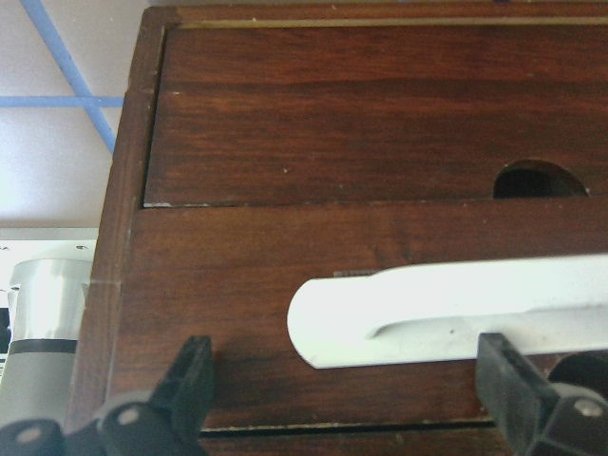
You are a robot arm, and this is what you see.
**Depth estimate for point x=424, y=152, please.
(A) 188 millimeters
(B) 298 millimeters**
A

**I need to know: is point x=35, y=109 over 200 millimeters from the camera?
(A) Yes
(B) No**
A

**What distance separates point x=59, y=257 from the camera?
(A) 1719 millimeters
(B) 472 millimeters
(C) 901 millimeters
(D) 3283 millimeters**
B

**Which of point x=28, y=163 or point x=309, y=184 is the shorter distance from the camera?
(A) point x=28, y=163
(B) point x=309, y=184**
B

